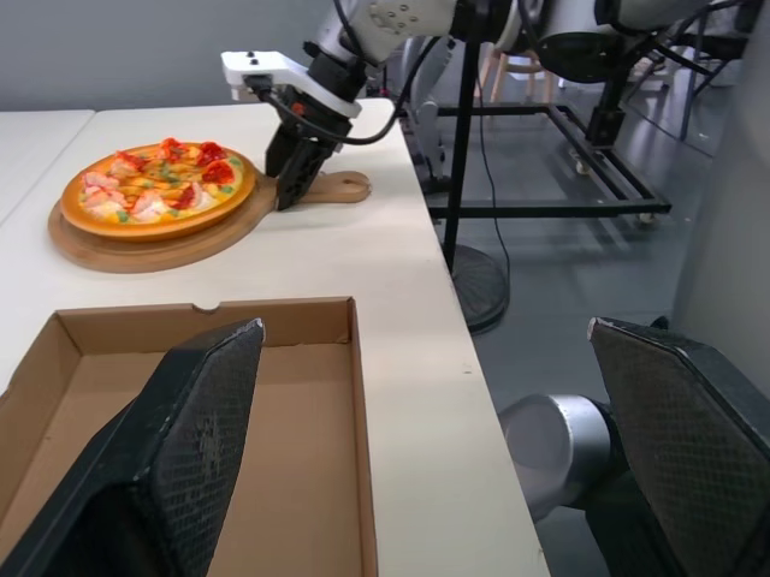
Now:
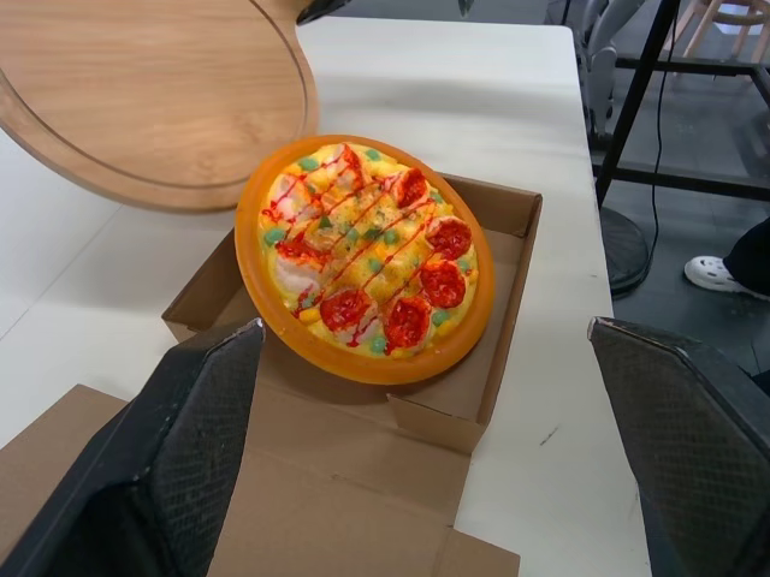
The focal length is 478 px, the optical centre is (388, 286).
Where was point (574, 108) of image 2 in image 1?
[408, 182]
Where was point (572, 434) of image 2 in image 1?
out of view
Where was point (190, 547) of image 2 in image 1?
on the gripper
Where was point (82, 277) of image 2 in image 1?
out of view
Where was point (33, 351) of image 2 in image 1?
out of view
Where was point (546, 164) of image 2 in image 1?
[393, 248]
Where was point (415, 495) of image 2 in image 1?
out of view
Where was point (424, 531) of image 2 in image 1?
out of view
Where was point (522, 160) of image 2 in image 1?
[368, 248]
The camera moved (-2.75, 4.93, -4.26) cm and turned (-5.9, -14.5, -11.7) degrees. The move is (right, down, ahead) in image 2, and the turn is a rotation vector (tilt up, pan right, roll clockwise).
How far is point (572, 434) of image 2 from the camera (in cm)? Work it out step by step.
In image 1: out of view, so can't triangulate
Depth by eye ≈ 25.4 cm
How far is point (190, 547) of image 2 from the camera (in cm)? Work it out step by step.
In image 1: it moves with the camera, so can't triangulate
Depth by eye ≈ 6.4 cm
